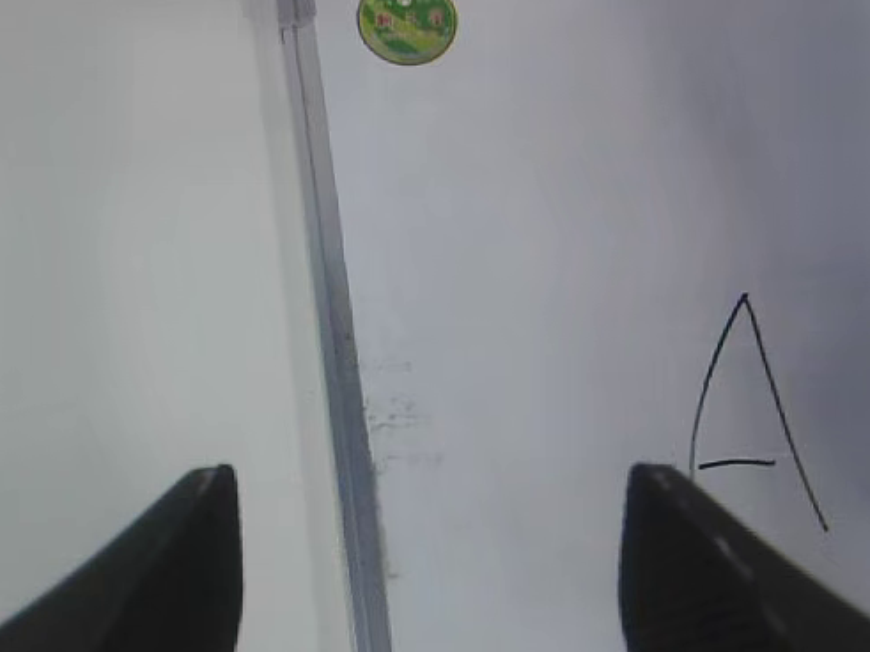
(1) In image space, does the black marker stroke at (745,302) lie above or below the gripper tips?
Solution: Above.
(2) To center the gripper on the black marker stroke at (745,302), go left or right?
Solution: right
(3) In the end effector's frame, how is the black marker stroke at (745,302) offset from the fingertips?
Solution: 16.8 centimeters to the right / 9.4 centimeters down / 32.7 centimeters forward.
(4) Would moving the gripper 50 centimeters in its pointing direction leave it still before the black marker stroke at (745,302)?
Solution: No.
